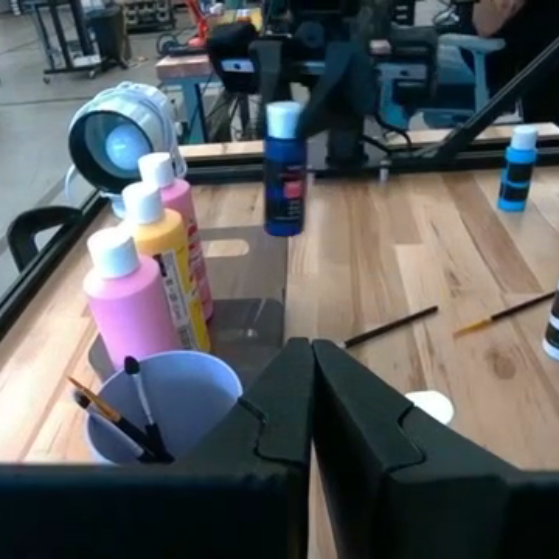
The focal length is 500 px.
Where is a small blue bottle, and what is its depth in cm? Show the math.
Location: (284, 171)
Opposite edges: (285, 101), (285, 235)
Apparent span = 235 - 101 = 134 px
Actual span: about 10.1 cm
Depth = focal length * actual span / apparent span = 500 * 10.1 / 134 = 37.7 cm
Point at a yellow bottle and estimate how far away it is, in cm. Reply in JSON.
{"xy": [157, 227], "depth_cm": 37.6}
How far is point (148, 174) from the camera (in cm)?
41.9
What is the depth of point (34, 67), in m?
5.699
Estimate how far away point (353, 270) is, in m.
0.556
